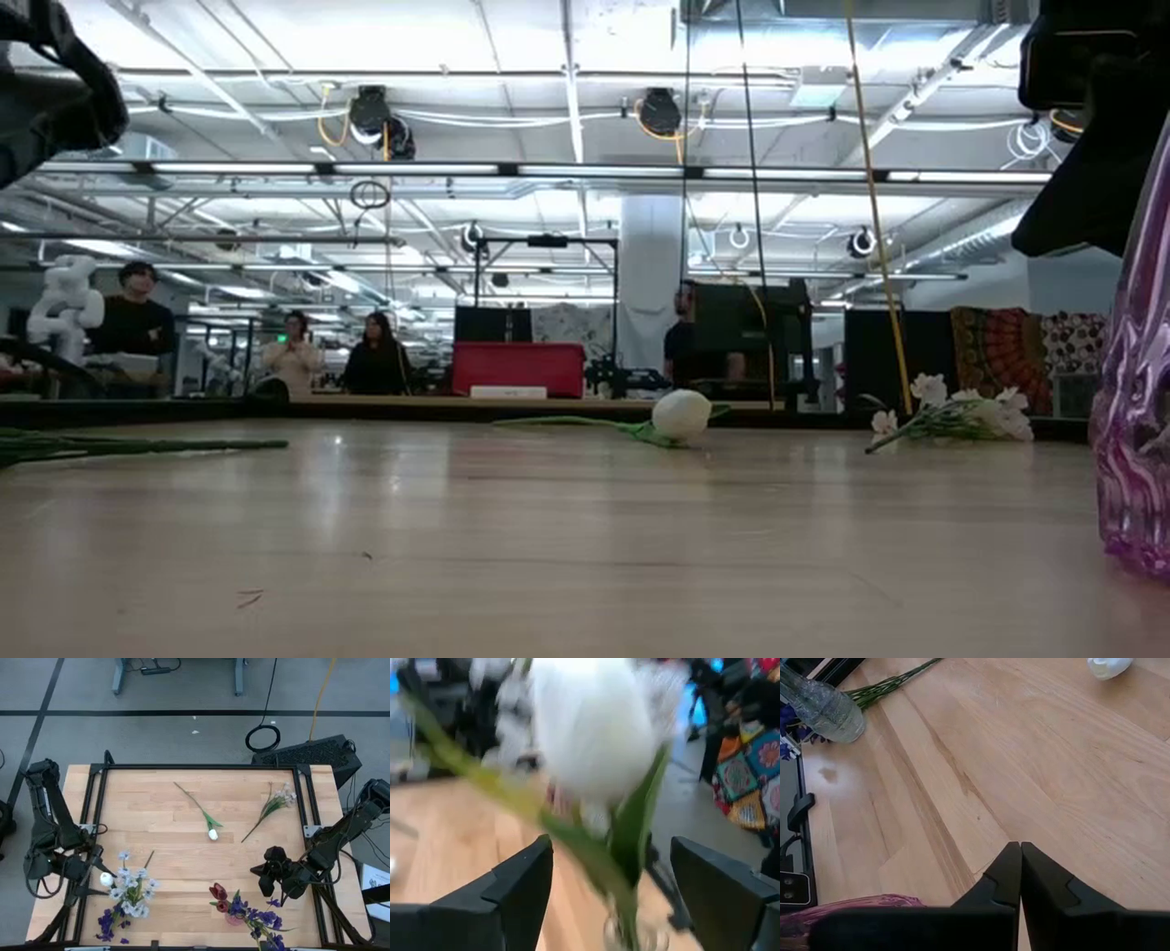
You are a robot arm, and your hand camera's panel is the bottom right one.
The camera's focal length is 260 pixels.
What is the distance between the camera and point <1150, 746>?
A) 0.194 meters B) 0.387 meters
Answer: A)
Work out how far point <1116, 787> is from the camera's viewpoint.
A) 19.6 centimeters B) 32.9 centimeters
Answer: A)
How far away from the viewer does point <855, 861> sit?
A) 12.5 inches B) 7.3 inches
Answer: A)
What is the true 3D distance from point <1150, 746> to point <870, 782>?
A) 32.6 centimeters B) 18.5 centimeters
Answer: A)
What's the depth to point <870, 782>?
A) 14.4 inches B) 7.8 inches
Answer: A)
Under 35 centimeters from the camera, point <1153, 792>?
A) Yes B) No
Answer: A)
